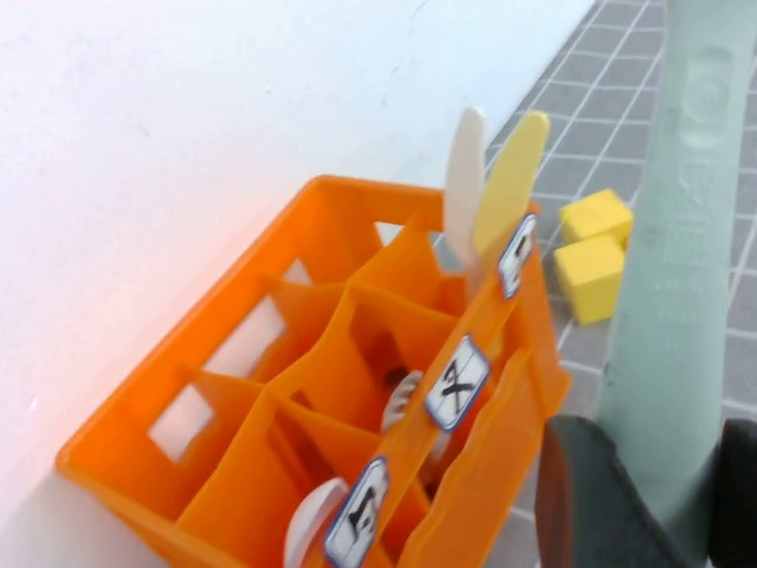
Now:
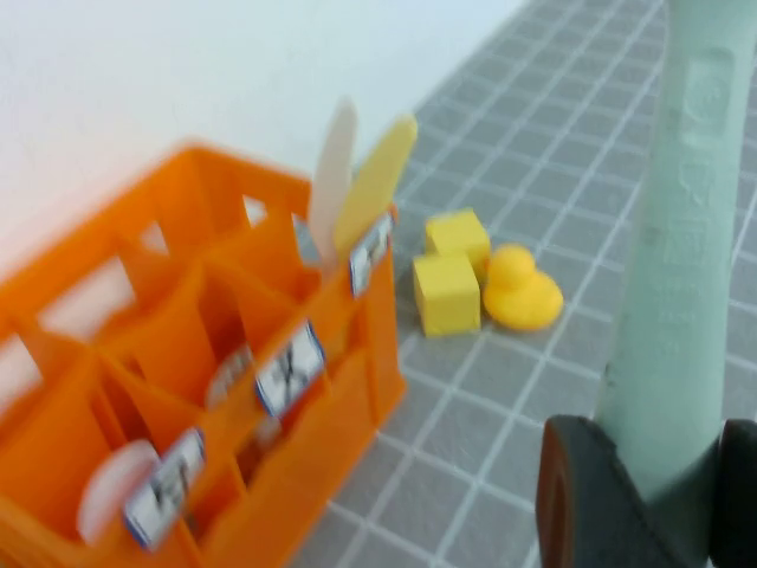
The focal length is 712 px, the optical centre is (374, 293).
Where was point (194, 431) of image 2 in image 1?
[377, 458]
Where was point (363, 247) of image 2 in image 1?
[510, 250]
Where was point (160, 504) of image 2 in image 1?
[356, 534]
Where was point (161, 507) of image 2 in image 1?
[357, 536]
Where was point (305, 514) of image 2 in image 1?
[490, 526]
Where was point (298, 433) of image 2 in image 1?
[471, 445]
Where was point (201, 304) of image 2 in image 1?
[355, 330]
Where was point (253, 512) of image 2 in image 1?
[441, 531]
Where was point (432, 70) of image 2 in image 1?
[535, 54]
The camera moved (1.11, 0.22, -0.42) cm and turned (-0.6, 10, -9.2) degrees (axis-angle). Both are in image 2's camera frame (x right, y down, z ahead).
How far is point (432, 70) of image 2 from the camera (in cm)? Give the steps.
Same point in image 1: (535, 54)
Lens distortion: small
Corrected for the turn = (535, 54) rotated by (0.6, -10, 9.2) degrees = (444, 71)
Disparity in x = 444 - 432 = 12 px
Pixels from centre = 444 - 374 = 70 px
Depth = (focal length * move right - pixels from centre * move ahead) / disparity = (712 * 1.11 - 70 * (-0.42)) / 12 = (790.32 - (-29.4)) / 12 = 819.72 / 12 = 68.3 cm
